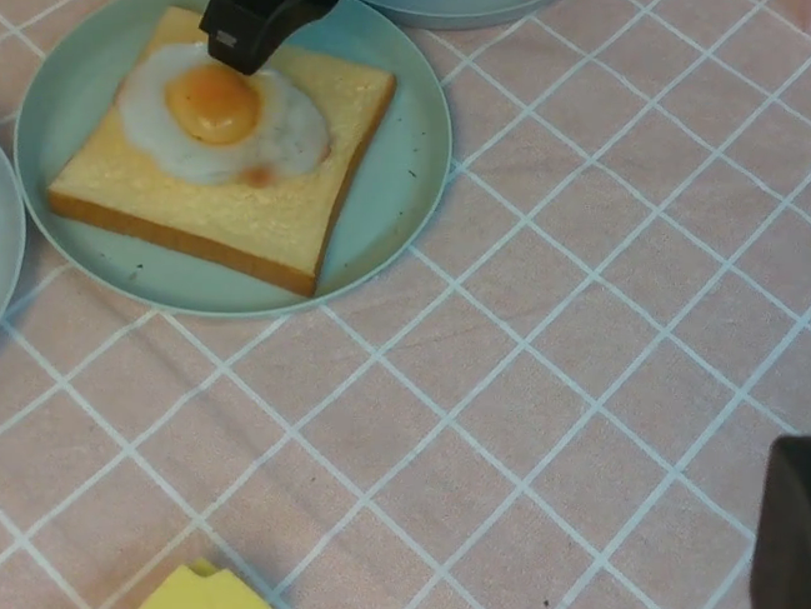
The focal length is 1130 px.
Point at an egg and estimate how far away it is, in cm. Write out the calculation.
Position in the image: (230, 126)
Opposite edges: (121, 86), (323, 159)
Size in the image = √((323 − 121)² + (159 − 86)²) = 215 px
Real size ≈ 9.6 cm
Depth = focal length × real size ÷ size in the image = 1130 × 9.6 ÷ 215 = 50.5 cm
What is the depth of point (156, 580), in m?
0.419
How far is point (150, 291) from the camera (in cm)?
48.2
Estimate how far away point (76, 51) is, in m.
0.536
